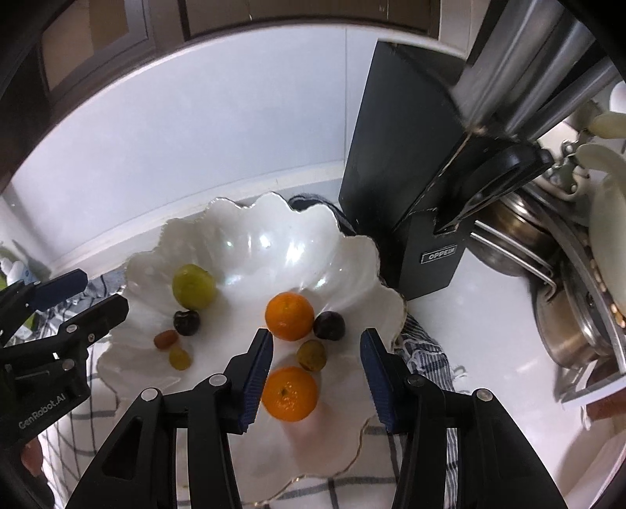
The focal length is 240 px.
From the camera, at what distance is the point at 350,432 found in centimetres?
13.4

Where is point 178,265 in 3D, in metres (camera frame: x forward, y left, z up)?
(0.244, 0.158, 0.004)

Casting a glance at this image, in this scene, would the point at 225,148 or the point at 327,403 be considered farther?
the point at 225,148

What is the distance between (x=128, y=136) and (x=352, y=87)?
0.872ft

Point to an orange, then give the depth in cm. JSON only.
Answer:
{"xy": [290, 316], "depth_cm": 20.3}

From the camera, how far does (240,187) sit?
29.3cm

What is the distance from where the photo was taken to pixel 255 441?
15.9cm

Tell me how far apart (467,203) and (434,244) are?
7.3 cm

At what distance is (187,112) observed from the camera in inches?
7.56

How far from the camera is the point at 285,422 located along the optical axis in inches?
6.89

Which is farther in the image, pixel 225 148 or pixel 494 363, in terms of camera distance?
pixel 225 148

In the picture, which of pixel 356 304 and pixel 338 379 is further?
pixel 356 304

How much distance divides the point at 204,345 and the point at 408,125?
0.26 meters

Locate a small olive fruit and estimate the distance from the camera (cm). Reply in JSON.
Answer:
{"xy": [311, 354], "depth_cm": 19.4}

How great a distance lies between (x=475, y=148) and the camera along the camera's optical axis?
0.284 feet

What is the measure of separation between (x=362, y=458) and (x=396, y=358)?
147 millimetres

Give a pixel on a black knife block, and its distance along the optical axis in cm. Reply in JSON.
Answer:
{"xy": [395, 188], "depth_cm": 16.0}

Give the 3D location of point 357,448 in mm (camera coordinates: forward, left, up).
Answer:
(119, -25, -112)

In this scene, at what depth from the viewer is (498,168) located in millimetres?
82

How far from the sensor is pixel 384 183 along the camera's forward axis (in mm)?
176
